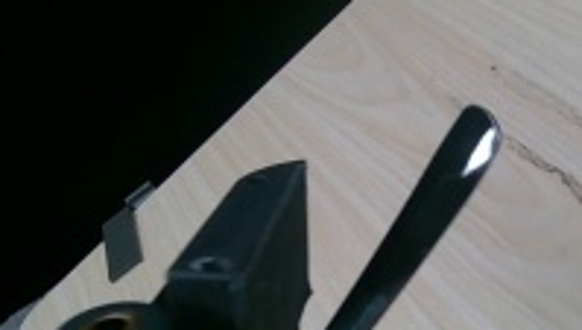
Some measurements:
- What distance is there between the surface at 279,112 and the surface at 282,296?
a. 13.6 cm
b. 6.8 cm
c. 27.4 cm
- c. 27.4 cm
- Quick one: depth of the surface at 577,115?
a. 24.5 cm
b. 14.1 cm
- a. 24.5 cm
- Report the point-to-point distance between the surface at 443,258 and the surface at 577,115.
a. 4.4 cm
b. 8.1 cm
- b. 8.1 cm
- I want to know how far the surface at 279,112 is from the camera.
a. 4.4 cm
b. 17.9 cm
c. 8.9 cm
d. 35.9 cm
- d. 35.9 cm
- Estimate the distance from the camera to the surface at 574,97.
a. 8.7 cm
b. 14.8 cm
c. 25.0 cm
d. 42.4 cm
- c. 25.0 cm
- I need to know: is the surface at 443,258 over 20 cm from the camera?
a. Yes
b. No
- a. Yes
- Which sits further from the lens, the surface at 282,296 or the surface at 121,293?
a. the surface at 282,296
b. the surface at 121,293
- b. the surface at 121,293
